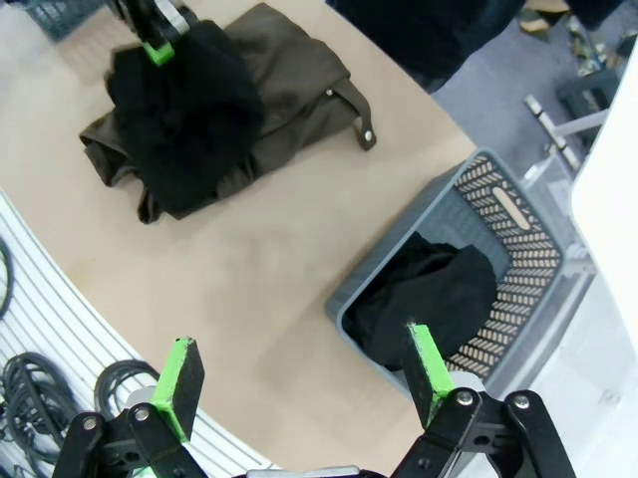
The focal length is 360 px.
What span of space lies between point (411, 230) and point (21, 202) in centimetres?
56.4

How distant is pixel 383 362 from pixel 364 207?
0.227 metres

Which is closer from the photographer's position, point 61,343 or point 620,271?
point 61,343

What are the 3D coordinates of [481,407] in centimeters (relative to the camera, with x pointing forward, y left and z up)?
(8.9, -4.6, -4.6)

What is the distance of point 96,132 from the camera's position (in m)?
0.384

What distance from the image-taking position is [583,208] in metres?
0.626

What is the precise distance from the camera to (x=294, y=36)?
1.416ft

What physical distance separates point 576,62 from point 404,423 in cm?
260.6

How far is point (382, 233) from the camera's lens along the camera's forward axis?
0.521 meters

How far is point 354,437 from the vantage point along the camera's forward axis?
19.81 inches

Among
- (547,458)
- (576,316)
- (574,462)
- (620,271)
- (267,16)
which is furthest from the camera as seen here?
(576,316)

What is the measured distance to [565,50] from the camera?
1.786m

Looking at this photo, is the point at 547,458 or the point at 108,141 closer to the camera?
the point at 547,458

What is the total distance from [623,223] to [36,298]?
130.7 cm

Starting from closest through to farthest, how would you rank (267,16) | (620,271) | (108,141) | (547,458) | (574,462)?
(547,458) → (108,141) → (267,16) → (620,271) → (574,462)

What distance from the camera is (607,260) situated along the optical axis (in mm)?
640

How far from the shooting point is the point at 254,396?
0.478 metres

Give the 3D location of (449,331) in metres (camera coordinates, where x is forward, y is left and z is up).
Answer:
(0.413, -0.158, -0.102)

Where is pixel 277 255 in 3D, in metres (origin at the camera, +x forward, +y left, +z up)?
(0.492, 0.056, -0.011)

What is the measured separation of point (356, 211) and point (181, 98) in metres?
0.288

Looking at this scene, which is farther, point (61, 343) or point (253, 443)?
point (61, 343)

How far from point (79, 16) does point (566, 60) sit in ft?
8.579

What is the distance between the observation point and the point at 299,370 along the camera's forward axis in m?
0.492
